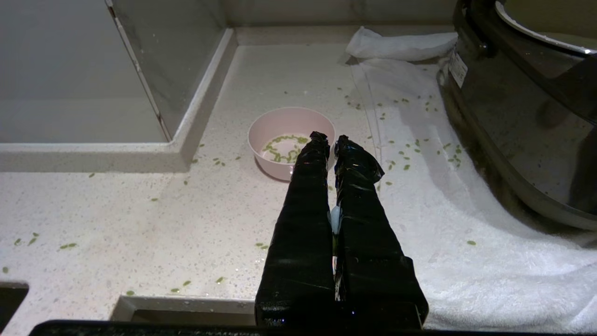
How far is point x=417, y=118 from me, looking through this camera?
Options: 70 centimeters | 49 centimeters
49 centimeters
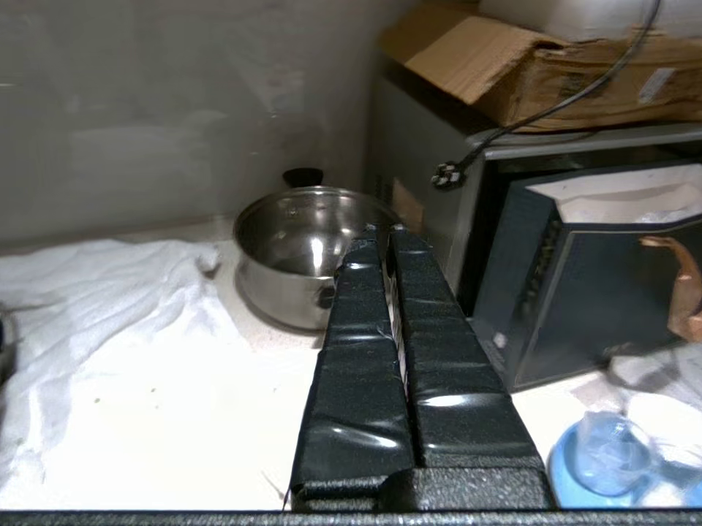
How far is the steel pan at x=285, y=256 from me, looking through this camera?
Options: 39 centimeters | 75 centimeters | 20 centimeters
75 centimeters
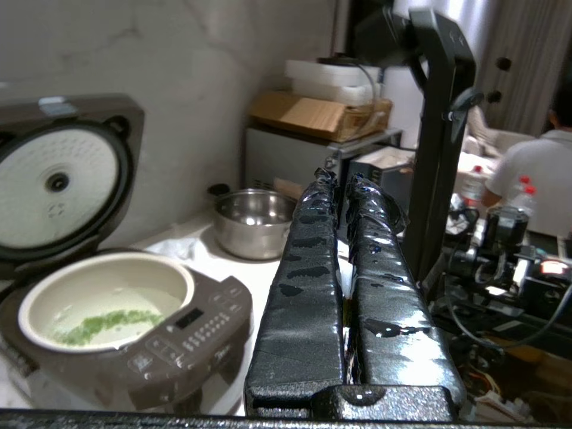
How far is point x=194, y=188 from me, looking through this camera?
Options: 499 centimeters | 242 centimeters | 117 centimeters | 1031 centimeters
117 centimeters
